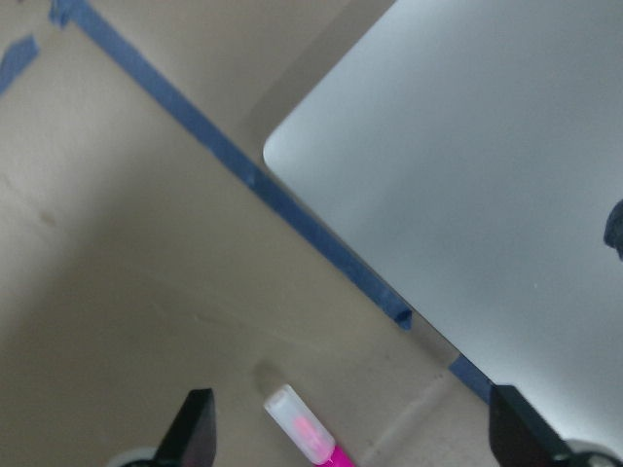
Find the distance between the spot at <582, 418> and the camera. No need to be exact.
It's about 23 centimetres away.
Measure the spot at <183, 338> to the spot at <574, 69>, straight line. No need to be exact.
Close to 22 centimetres.
How far off is the spot at <270, 268> from the spot at <10, 353>? No need to be exact.
I get 12 centimetres.
The spot at <396, 336> is how far from the camera? No need to be exact.
The spot at <396, 336> sits about 22 centimetres away.
Say the depth of the spot at <10, 353>. No need to be exact.
I'd estimate 20 centimetres.
Give me the depth of the spot at <270, 268>. No need to be exact.
Around 21 centimetres.
